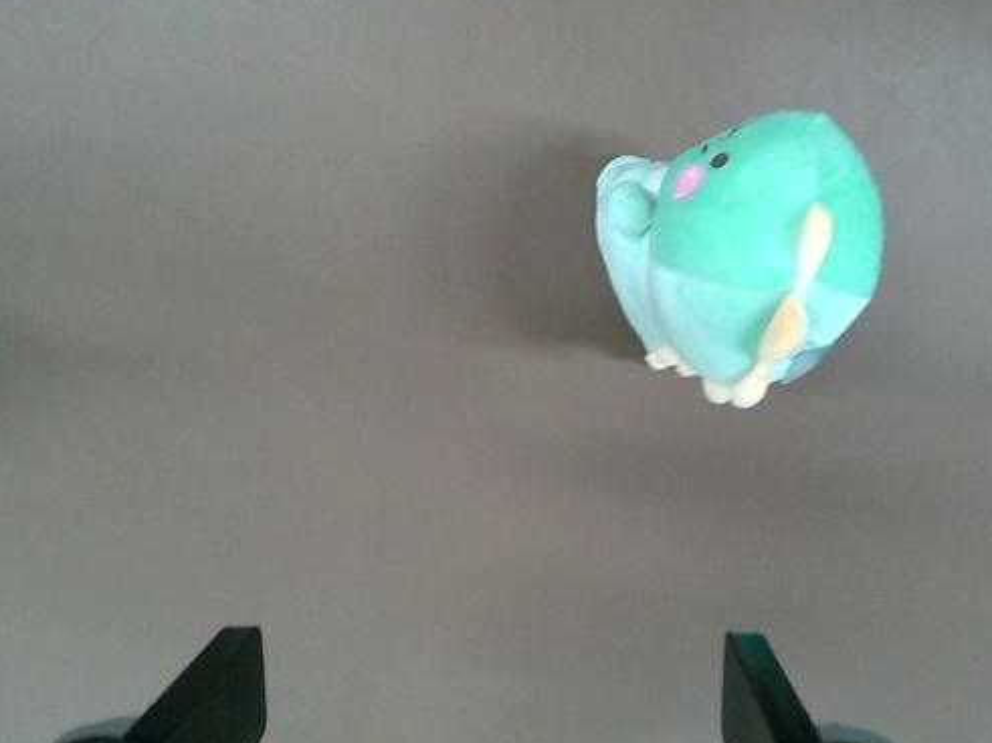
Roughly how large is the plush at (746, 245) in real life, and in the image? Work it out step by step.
Physical size ≈ 11.3 cm
Endpoints: (715, 138), (786, 382)
Size in the image = √((786 - 715)² + (382 - 138)²) = 254 px
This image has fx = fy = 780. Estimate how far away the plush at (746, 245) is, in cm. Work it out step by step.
Depth = focal length · physical size / size in the image = 780 · 11.3 / 254 = 34.7 cm
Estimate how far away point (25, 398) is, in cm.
48.9
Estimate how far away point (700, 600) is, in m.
0.576
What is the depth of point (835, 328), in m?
0.344
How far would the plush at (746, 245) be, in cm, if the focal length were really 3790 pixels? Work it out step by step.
Depth = focal length · physical size / size in the image = 3790 · 11.3 / 254 = 168.6 cm
